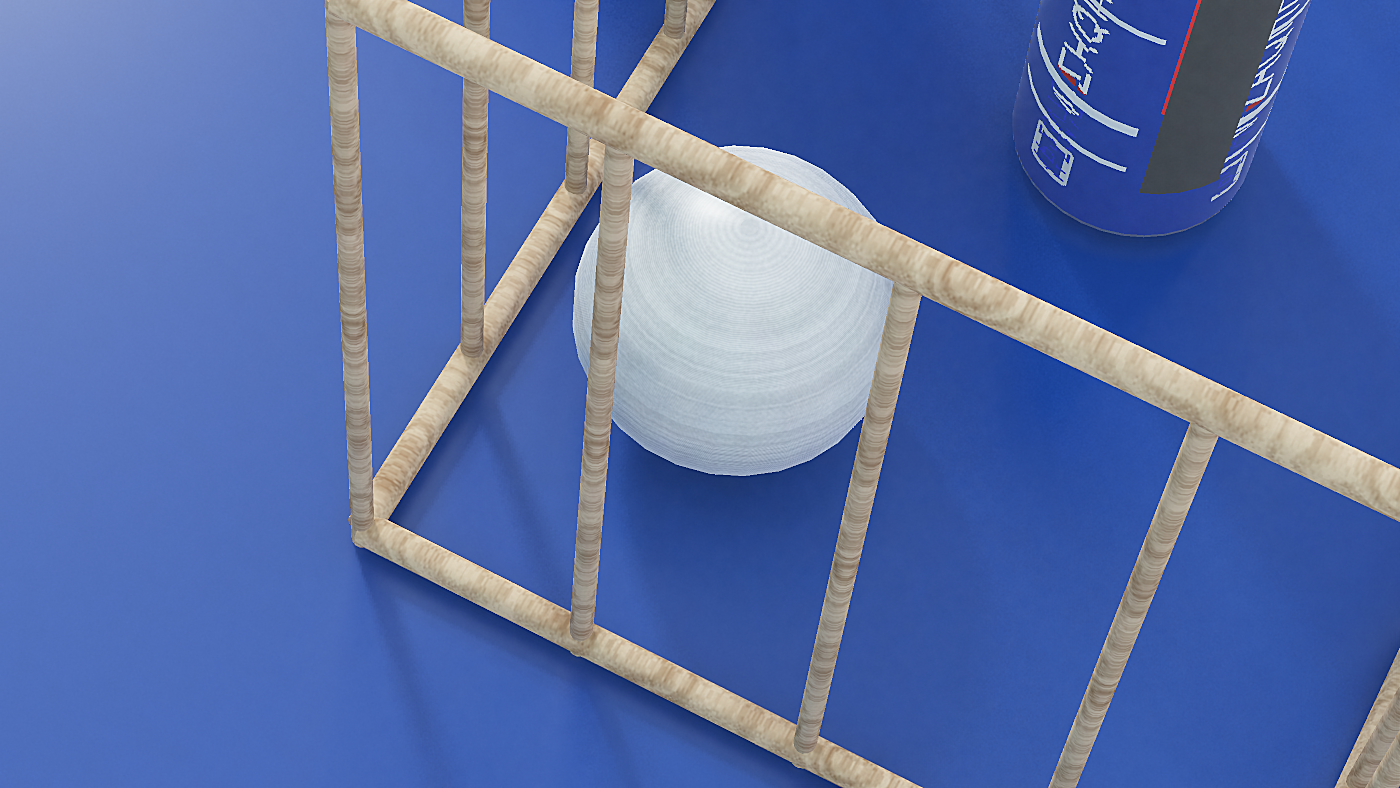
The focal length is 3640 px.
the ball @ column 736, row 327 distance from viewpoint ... 70 centimetres
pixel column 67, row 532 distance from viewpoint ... 74 centimetres
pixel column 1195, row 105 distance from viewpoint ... 74 centimetres
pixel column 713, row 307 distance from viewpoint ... 70 centimetres
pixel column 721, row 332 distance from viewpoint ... 70 centimetres
